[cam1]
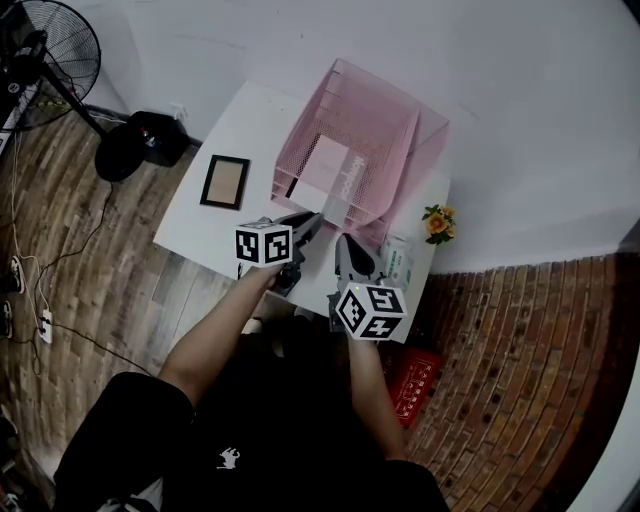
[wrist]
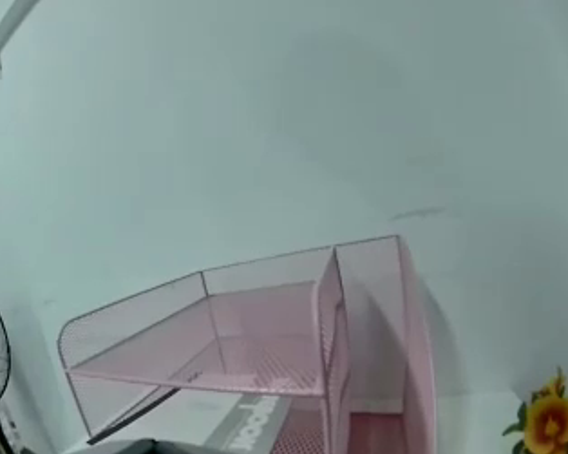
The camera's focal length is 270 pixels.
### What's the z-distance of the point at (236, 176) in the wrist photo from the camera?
Approximately 51.4 centimetres.

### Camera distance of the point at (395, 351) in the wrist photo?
Approximately 44.1 centimetres.

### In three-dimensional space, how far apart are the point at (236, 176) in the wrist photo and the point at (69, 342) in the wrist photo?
Approximately 40.0 centimetres.

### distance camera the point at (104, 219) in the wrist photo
Approximately 58.1 centimetres.

